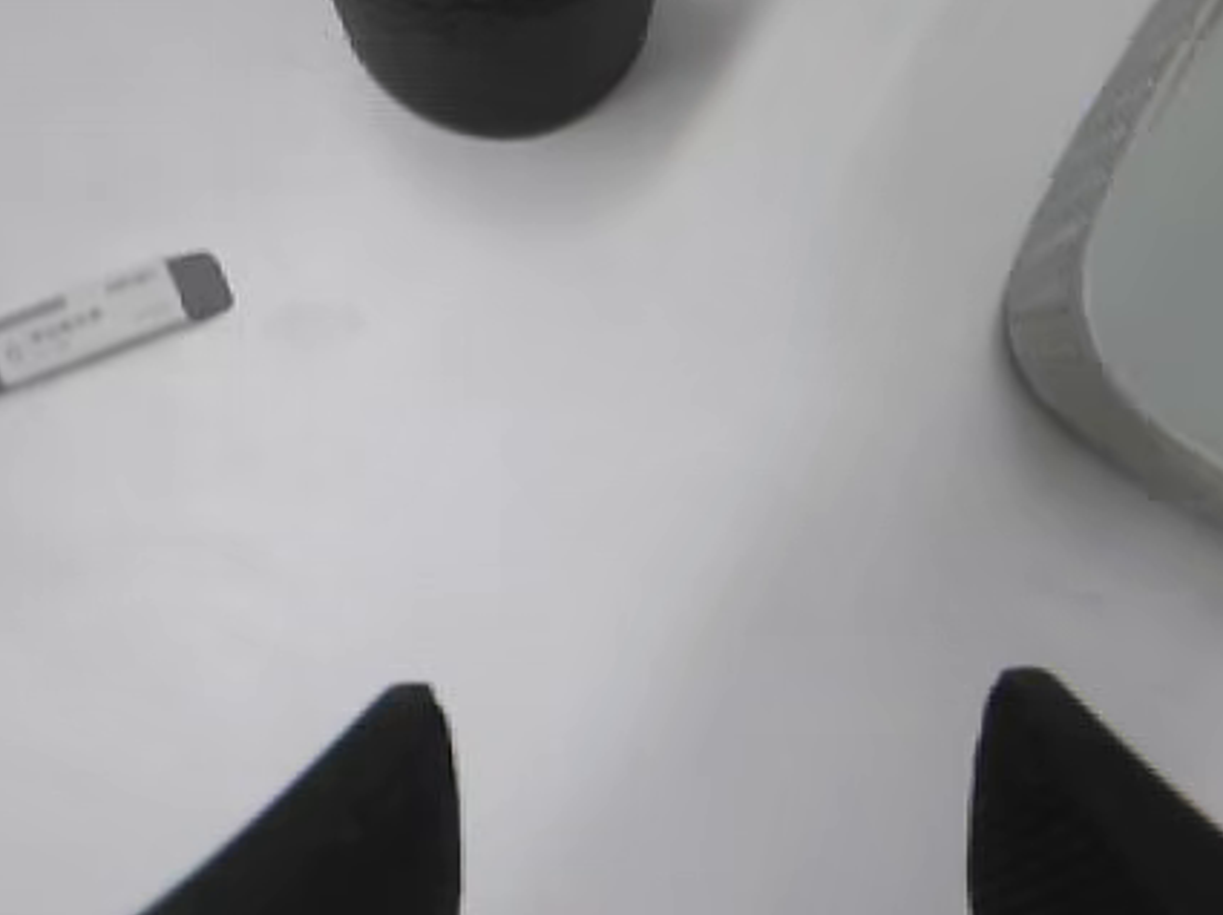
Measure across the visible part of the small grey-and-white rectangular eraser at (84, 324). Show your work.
True span ~ 1.7 cm
Edges: (72, 291), (97, 358)
Span in the image = sqrt((97 - 72)**2 + (358 - 291)**2) = 72 px
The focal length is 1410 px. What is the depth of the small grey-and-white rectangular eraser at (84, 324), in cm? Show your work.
Distance from the camera = focal length * true span / span in the image = 1410 * 1.7 / 72 = 33.3 cm
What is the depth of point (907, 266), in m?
0.373
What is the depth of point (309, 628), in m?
0.352
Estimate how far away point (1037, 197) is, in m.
0.378
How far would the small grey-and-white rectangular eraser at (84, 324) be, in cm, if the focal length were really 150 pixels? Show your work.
Distance from the camera = focal length * true span / span in the image = 150 * 1.7 / 72 = 3.5 cm
